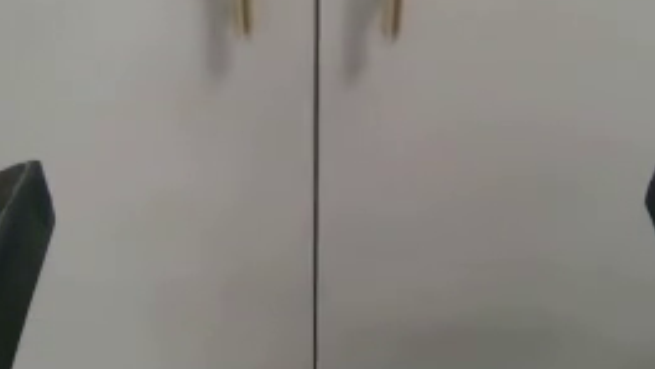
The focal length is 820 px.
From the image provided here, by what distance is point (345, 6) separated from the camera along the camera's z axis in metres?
0.415

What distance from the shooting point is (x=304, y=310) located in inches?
23.23

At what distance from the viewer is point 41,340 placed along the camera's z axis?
63.5 cm

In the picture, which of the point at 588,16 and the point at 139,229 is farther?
the point at 139,229

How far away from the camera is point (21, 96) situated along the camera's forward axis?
0.478m

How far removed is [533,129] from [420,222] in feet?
0.308

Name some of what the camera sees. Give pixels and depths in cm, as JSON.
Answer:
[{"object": "cabinet doors", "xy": [335, 86], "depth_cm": 44.7}]

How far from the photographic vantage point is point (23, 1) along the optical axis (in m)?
0.436

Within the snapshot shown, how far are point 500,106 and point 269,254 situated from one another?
0.190 m

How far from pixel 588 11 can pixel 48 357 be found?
0.480 m

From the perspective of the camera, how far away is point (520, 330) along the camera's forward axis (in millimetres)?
578

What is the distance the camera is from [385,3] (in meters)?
0.409

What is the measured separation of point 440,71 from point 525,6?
0.054 m

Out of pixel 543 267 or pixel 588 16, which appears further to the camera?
pixel 543 267

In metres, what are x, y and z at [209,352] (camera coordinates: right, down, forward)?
(-0.093, 0.132, 0.635)

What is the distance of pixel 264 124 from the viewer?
47.5 cm

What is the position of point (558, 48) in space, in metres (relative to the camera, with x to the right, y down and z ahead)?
(0.117, -0.068, 0.426)
